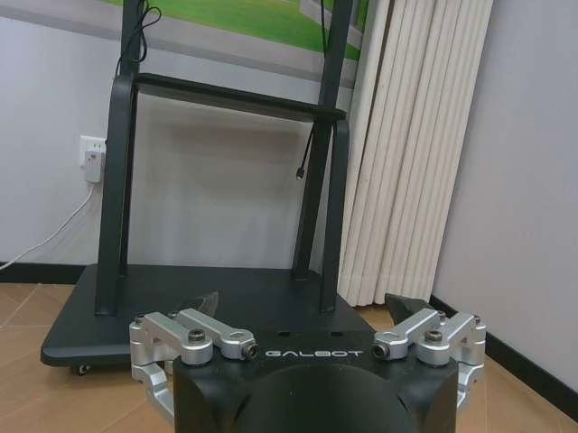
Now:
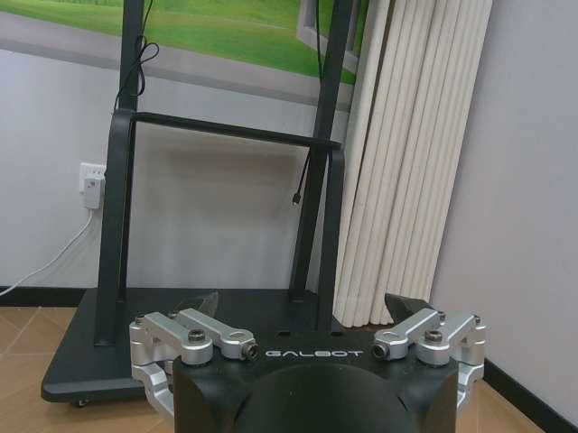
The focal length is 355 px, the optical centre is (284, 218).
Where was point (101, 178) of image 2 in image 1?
[102, 150]
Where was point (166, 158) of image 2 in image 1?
[168, 132]
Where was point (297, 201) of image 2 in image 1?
[301, 176]
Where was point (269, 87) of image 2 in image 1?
[272, 61]
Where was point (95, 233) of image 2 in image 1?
[95, 208]
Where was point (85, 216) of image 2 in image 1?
[85, 190]
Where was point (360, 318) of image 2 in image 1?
[365, 297]
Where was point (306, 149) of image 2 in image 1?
[310, 124]
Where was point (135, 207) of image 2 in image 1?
[136, 182]
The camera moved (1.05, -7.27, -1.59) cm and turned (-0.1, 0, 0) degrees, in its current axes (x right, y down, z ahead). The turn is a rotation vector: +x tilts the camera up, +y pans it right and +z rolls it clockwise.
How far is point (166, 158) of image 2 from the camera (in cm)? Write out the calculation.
In image 1: (168, 132)
Lens distortion: small
Corrected for the turn = (168, 132) rotated by (0.1, 0, 0) degrees = (168, 131)
Shift in y = 131 - 158 = -27 px
Pixels from centre = 131 - 218 = -87 px
Depth = (focal length * move down - pixels from centre * move ahead) / shift = (355 * (-7.27) - (-87) * (-1.59)) / (-27) = (-2580.85 - 138.33) / (-27) = -2719.18 / (-27) = 100.7 cm
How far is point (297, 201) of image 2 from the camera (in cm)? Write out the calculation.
In image 1: (301, 176)
Lens distortion: small
Corrected for the turn = (301, 176) rotated by (0.1, 0, 0) degrees = (301, 175)
Shift in y = 175 - 201 = -26 px
Pixels from centre = 175 - 218 = -43 px
Depth = (focal length * move down - pixels from centre * move ahead) / shift = (355 * (-7.27) - (-43) * (-1.59)) / (-26) = (-2580.85 - 68.37) / (-26) = -2649.22 / (-26) = 101.9 cm
